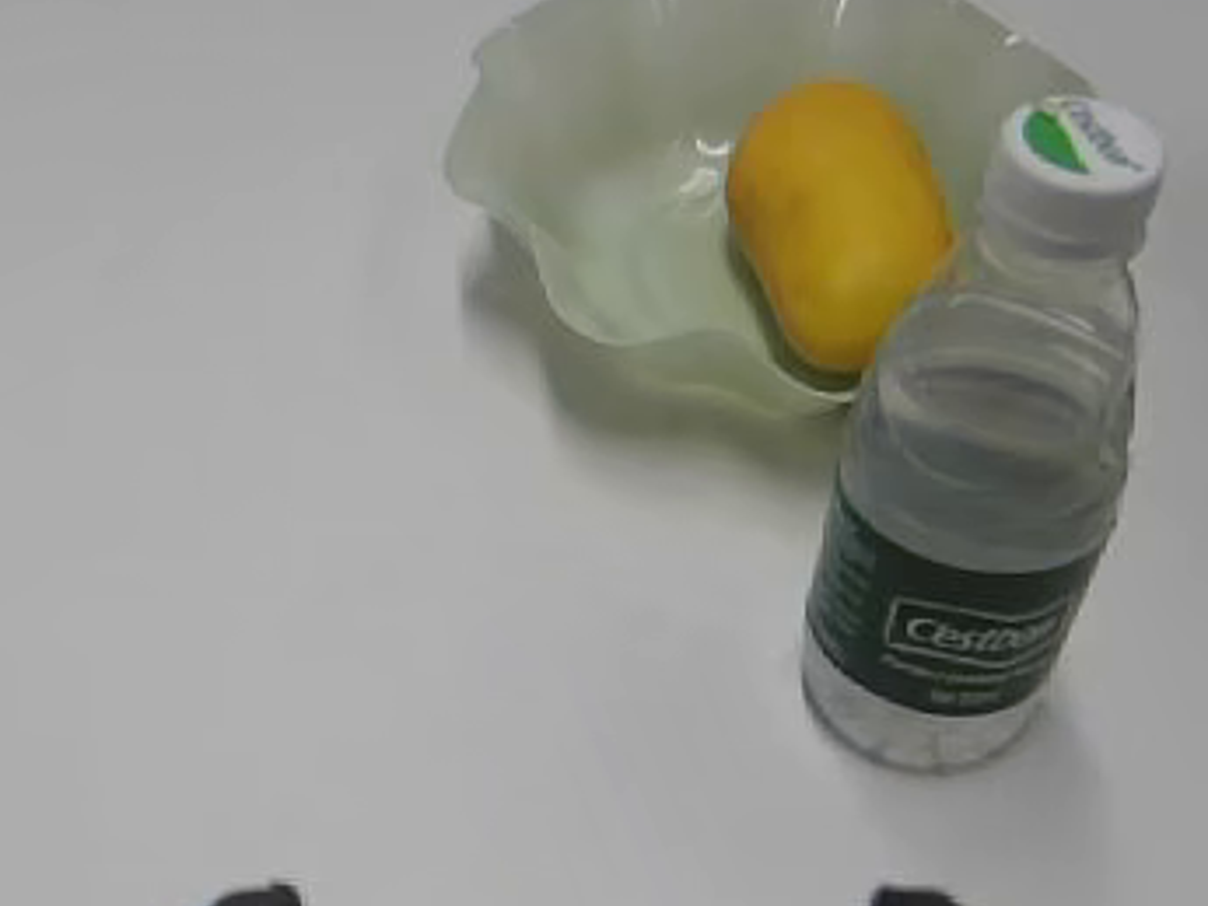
(1) Before the grasp: does the bottle fit within a 2 cm grip aperture? (yes/no)
Solution: No.
(2) Can you estimate how wide the white cap actually is? A rough figure will do.
Solution: 3 cm.
